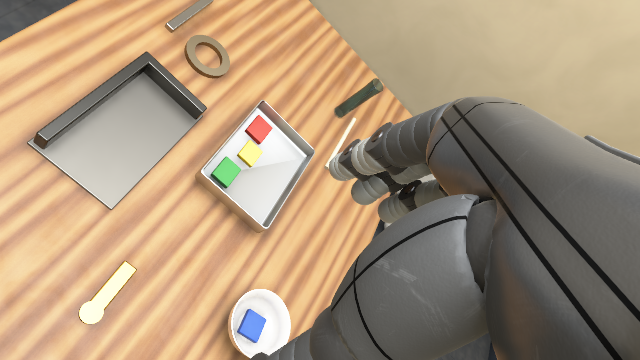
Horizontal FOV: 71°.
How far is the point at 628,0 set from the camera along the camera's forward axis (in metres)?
1.935

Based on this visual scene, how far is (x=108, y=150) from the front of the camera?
2.177ft

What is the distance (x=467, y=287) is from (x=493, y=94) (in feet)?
8.553

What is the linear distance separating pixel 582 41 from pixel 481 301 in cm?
246.5

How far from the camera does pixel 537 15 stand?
2.112 metres

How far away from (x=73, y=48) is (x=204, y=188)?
0.292 metres

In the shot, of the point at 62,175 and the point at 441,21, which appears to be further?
the point at 441,21

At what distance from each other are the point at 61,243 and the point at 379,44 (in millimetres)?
2217

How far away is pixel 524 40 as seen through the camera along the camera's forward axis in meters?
2.209

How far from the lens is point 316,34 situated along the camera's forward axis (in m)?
1.091

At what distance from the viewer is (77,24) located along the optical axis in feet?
2.327

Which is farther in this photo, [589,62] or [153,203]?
[589,62]

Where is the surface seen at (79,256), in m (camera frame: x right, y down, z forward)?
(-0.319, 0.101, 0.594)

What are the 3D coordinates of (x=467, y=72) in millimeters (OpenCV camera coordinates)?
(801, -584, 2433)

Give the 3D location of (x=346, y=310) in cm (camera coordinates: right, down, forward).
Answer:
(0.5, 2.5, 8.7)

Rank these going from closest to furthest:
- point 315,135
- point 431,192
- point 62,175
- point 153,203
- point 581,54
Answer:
point 431,192
point 62,175
point 153,203
point 315,135
point 581,54

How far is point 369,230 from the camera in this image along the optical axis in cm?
96.2

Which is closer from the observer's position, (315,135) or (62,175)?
(62,175)

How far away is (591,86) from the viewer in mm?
2233

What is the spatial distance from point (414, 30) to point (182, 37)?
1.814 meters

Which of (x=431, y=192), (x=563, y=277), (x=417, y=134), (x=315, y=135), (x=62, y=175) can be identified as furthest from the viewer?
(x=315, y=135)

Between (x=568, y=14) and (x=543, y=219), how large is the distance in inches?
94.84

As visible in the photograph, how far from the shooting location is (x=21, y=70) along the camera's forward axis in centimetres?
63.2
